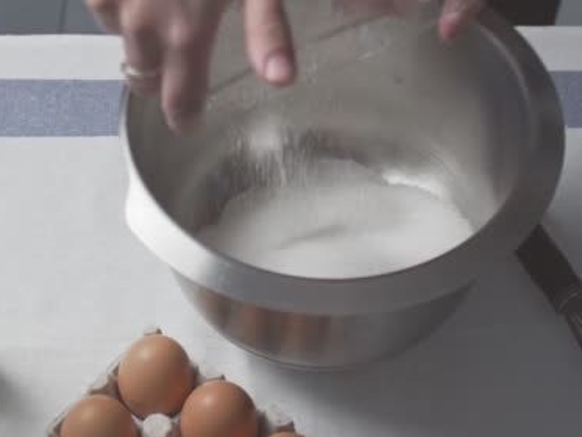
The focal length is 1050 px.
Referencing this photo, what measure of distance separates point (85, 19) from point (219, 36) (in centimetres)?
83

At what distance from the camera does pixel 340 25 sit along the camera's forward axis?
62 cm

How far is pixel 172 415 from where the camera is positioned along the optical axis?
1.90 feet

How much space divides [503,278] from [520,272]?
0.5 inches

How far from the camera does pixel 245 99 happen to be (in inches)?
25.2

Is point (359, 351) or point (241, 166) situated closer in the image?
point (359, 351)

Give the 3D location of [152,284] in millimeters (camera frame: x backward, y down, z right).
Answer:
(-677, 43, -90)

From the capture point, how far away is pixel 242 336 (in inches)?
23.2

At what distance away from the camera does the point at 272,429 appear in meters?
0.57

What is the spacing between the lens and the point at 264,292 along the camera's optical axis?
1.67 ft

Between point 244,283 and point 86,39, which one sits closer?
point 244,283

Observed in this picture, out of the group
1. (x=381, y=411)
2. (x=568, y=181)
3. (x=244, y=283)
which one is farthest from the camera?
(x=568, y=181)

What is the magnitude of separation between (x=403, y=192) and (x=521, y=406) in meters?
0.15

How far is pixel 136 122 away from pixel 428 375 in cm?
23

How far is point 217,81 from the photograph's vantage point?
62 cm

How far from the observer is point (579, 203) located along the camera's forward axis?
0.73 meters

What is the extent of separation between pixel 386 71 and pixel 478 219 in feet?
0.38

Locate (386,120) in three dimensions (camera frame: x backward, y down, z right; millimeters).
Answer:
(-719, -66, 65)

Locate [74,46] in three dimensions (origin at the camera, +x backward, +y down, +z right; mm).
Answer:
(-795, -132, -166)

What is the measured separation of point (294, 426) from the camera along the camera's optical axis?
58 cm

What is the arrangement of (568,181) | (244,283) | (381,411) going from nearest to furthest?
(244,283) < (381,411) < (568,181)

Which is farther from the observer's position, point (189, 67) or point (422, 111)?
point (422, 111)

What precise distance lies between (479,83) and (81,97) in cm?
29
